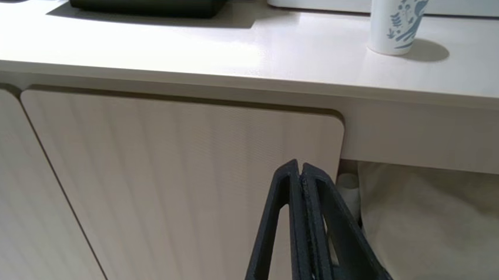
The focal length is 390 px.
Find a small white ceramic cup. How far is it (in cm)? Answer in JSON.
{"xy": [401, 3], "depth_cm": 42.0}
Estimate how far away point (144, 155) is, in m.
0.509
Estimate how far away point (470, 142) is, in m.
0.440
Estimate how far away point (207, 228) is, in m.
0.594
